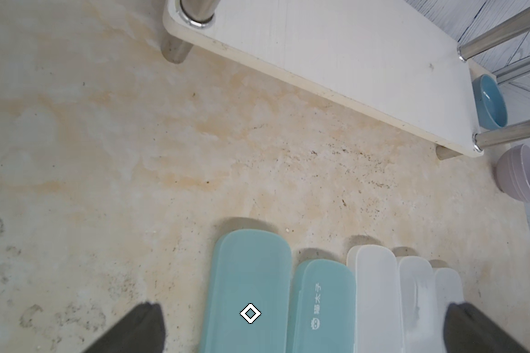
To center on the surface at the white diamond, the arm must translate left.
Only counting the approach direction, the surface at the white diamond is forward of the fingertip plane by 4.1 inches.
